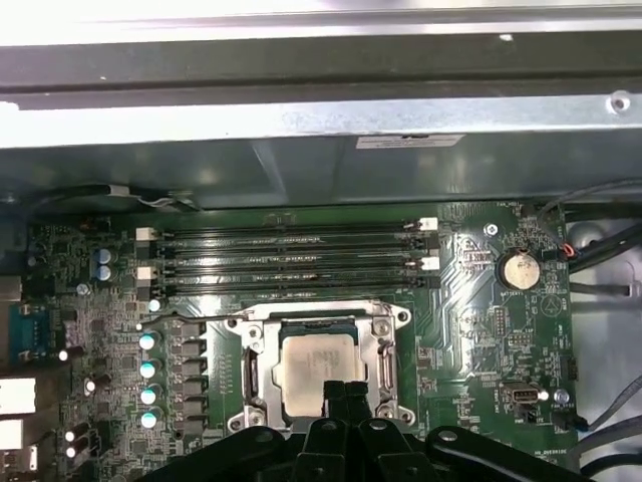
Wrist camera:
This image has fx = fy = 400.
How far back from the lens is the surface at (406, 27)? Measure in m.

About 0.075 m.

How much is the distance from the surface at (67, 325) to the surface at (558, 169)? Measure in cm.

About 25.2 cm.

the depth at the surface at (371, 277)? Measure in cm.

About 21.9 cm.

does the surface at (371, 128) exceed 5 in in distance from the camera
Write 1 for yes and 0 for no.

0

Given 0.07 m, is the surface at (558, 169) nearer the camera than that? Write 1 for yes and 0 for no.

0

